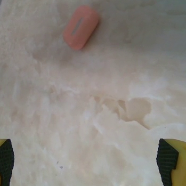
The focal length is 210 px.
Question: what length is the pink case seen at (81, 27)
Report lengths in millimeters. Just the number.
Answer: 57

